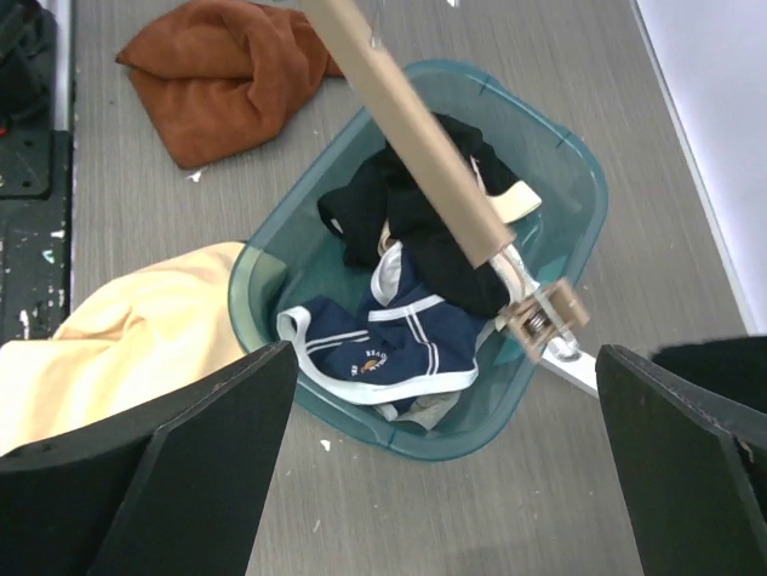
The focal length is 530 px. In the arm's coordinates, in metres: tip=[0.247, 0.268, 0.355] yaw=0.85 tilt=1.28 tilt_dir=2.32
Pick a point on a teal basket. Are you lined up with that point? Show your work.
Teal basket: at (290, 269)
Where the gripper would land, going straight down: (319, 454)
Offset right in the picture ≈ -0.043 m
Offset up in the picture ≈ 0.162 m
Picture right, in the arm's axes = (cos(yaw), sin(yaw)) = (cos(0.85), sin(0.85)) = (0.660, 0.751)
Picture up, in the arm's axes = (-sin(yaw), cos(yaw)) = (-0.751, 0.660)
Move = offset right * picture right + offset up * picture up = -0.043 * (0.660, 0.751) + 0.162 * (-0.751, 0.660) = (-0.150, 0.075) m
Goal = tip + move = (0.247, 0.268) + (-0.150, 0.075) = (0.097, 0.343) m
Length of the move = sqrt((-0.150)^2 + 0.075^2) = 0.168 m
Lined up (within 0.02 m)? 0.168 >= 0.02, so no
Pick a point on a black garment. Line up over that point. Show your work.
Black garment: at (382, 197)
Where the gripper would land, going straight down: (319, 454)
Offset right in the picture ≈ 0.028 m
Offset up in the picture ≈ 0.216 m
Picture right, in the arm's axes = (cos(yaw), sin(yaw)) = (cos(0.85), sin(0.85)) = (0.660, 0.751)
Picture up, in the arm's axes = (-sin(yaw), cos(yaw)) = (-0.751, 0.660)
Move = offset right * picture right + offset up * picture up = 0.028 * (0.660, 0.751) + 0.216 * (-0.751, 0.660) = (-0.144, 0.164) m
Goal = tip + move = (0.247, 0.268) + (-0.144, 0.164) = (0.103, 0.432) m
Length of the move = sqrt((-0.144)^2 + 0.164^2) = 0.218 m
Lined up before moving (within 0.02 m)? 0.218 >= 0.02, so no
